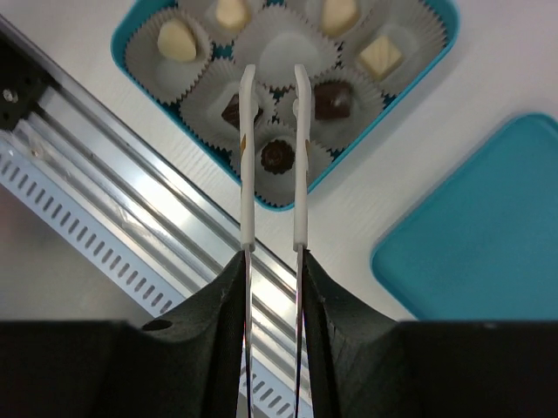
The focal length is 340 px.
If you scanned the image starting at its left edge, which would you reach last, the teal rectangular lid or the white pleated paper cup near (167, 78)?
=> the teal rectangular lid
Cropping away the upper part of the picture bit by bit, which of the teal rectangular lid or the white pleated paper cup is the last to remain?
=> the teal rectangular lid
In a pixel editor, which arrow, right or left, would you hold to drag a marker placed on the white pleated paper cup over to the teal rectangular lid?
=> right
